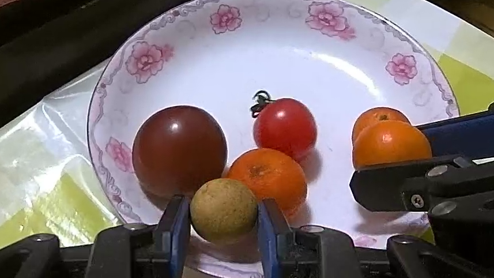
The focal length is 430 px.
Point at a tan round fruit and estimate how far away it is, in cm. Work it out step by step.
Position in the image: (223, 210)
Edge pixels: (223, 178), (223, 244)
Size in pixels = 244 - 178 = 66 px
True size ≈ 2.4 cm
Depth = focal length × true size / size in pixels = 430 × 2.4 / 66 = 15.6 cm
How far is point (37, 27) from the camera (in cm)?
22.8
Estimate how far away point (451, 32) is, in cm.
28.1
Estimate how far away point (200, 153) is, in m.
0.181
